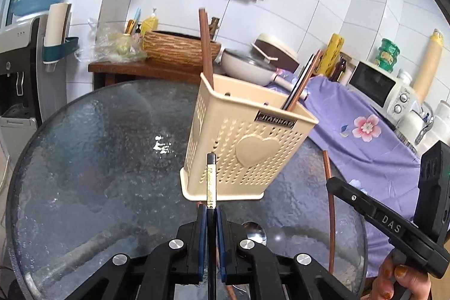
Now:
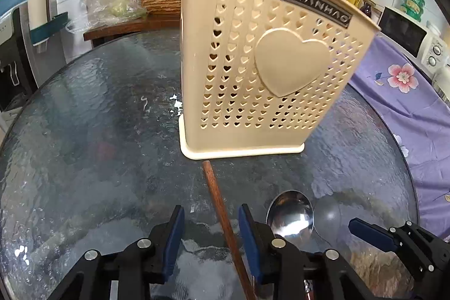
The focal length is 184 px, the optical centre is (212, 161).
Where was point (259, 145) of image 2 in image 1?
[232, 193]
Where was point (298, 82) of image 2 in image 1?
[259, 159]
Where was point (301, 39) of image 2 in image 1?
[262, 139]
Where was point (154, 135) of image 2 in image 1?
[163, 181]
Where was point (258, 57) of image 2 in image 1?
[237, 149]
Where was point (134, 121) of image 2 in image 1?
[147, 168]
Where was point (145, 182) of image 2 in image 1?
[159, 212]
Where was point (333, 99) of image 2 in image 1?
[282, 166]
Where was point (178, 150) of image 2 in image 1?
[180, 193]
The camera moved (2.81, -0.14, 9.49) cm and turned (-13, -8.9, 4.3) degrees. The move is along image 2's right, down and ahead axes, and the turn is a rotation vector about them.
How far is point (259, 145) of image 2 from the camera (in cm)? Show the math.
Same point in image 1: (232, 193)
Lens distortion: small
Corrected for the turn = (232, 193) rotated by (13, 8.9, -4.3) degrees = (262, 148)
Parallax in x = 262 − 259 = 3 px, too small to triangulate
Depth by eye ≈ 16.9 cm
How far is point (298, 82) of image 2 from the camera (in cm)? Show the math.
Same point in image 1: (259, 159)
Lens distortion: too large to triangulate
Depth by eye ≈ 10.8 cm
